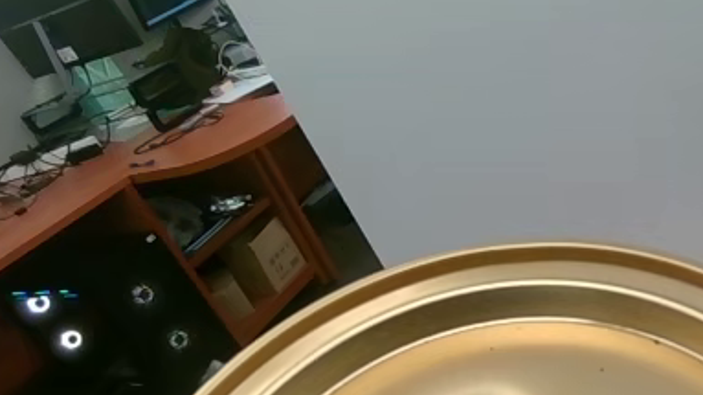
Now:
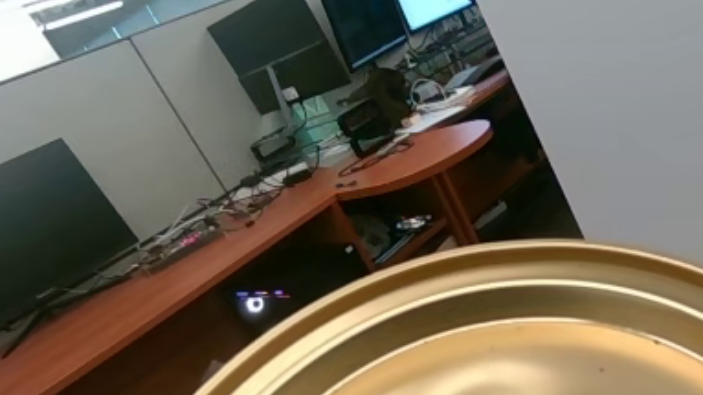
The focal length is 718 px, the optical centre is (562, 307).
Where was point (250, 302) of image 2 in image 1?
[31, 302]
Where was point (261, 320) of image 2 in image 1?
[48, 322]
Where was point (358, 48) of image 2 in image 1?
[154, 3]
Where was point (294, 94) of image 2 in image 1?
[72, 55]
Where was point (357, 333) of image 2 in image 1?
moved
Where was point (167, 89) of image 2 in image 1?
out of view
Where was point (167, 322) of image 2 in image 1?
out of view
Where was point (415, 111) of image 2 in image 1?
[226, 77]
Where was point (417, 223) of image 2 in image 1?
[235, 204]
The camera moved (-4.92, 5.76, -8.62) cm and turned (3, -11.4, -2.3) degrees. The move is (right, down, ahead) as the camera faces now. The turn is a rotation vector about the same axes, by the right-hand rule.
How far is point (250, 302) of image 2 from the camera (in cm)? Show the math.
In image 1: (31, 302)
Lens distortion: too large to triangulate
Depth ≈ 217.2 cm
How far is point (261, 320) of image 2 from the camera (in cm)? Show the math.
In image 1: (48, 322)
Lens distortion: too large to triangulate
Depth ≈ 221.3 cm
